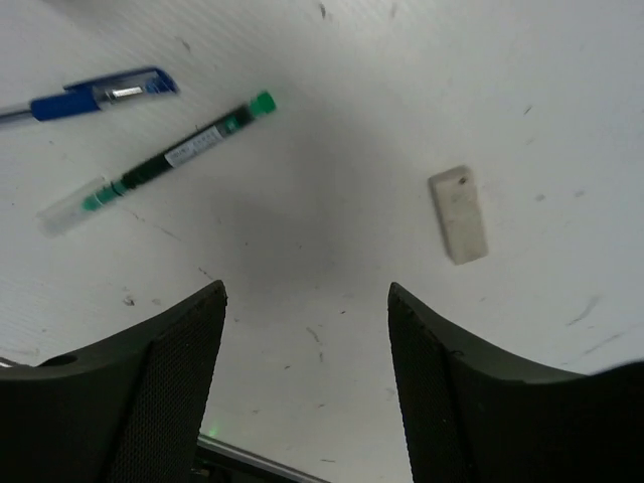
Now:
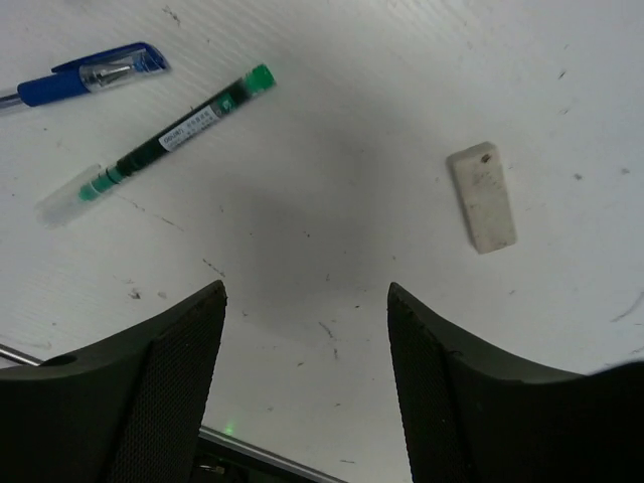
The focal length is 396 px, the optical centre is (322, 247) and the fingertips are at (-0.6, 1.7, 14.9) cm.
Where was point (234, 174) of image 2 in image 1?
[234, 189]
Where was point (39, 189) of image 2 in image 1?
[41, 199]
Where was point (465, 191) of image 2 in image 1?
[444, 209]
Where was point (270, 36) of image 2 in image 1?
[273, 66]
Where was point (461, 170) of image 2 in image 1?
[441, 190]
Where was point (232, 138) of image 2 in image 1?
[234, 155]
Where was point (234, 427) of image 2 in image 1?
[219, 429]
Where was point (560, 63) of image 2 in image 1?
[527, 99]
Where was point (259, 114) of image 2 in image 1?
[260, 135]
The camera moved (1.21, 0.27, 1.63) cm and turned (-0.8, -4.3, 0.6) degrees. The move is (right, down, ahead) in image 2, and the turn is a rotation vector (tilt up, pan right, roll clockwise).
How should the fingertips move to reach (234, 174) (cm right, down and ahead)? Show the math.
Same point in image 1: (234, 189)
Lens distortion: small
Without the rotation = (234, 189) rotated by (0.8, 4.3, -0.6) degrees = (264, 185)
Shift in x = 264 - 234 = 30 px
Pixels from centre = 264 - 322 = -58 px
Depth = (focal length * move right - pixels from centre * move ahead) / shift = (396 * 1.21 - (-58) * 1.63) / 30 = (479.16 - (-94.54)) / 30 = 573.7 / 30 = 19.1 cm
Right of the camera = (x - centre x) * depth / focal length = (234 - 322) * 19.1 / 396 = -4.2 cm
Down from the camera = (y - centre y) * depth / focal length = (174 - 247) * 19.1 / 396 = -3.5 cm
From the fingertips = (right, down, depth) - fingertips = (-4.2, -3.5, 19.1) - (-0.6, 1.7, 14.9) = (-3.6, -5.2, 4.2) cm
Between the fingers? no
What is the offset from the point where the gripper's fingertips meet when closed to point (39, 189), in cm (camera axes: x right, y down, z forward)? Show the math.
Same point in image 1: (41, 199)
Lens distortion: small
Without the rotation = (41, 199) rotated by (0.8, 4.3, -0.6) degrees = (83, 198)
Shift in x = 83 - 39 = 44 px
Pixels from centre = 83 - 322 = -239 px
Depth = (focal length * move right - pixels from centre * move ahead) / shift = (396 * 1.21 - (-239) * 1.63) / 44 = (479.16 - (-389.57)) / 44 = 868.73 / 44 = 19.7 cm
Right of the camera ≈ -14.3 cm
Down from the camera ≈ -2.9 cm
From the fingertips = (right, down, depth) - fingertips = (-14.3, -2.9, 19.7) - (-0.6, 1.7, 14.9) = (-13.7, -4.6, 4.8) cm
Between the fingers? no
